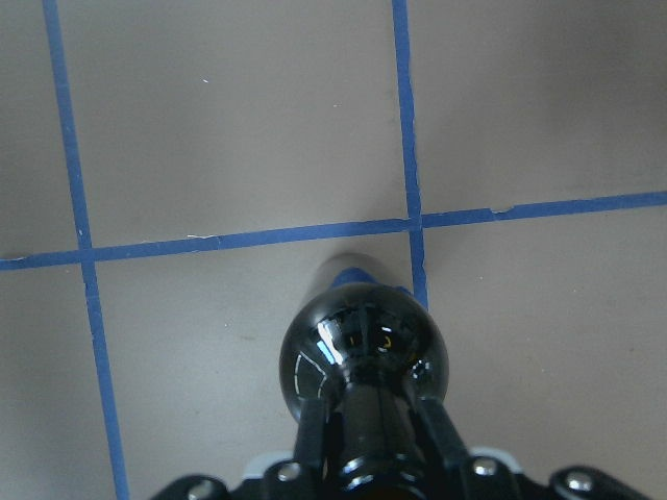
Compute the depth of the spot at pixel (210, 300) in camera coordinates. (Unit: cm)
The spot at pixel (210, 300) is at a depth of 35.6 cm.

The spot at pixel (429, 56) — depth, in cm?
The range from the camera to the spot at pixel (429, 56) is 33.4 cm.

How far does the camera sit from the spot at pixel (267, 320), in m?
Measured from the camera, the spot at pixel (267, 320) is 0.357 m away.

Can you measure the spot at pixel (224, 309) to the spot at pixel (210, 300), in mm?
The segment joining the spot at pixel (224, 309) and the spot at pixel (210, 300) has a length of 13 mm.

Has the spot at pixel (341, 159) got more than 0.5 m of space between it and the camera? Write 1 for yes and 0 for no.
0

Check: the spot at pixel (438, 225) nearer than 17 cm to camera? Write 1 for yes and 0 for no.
0

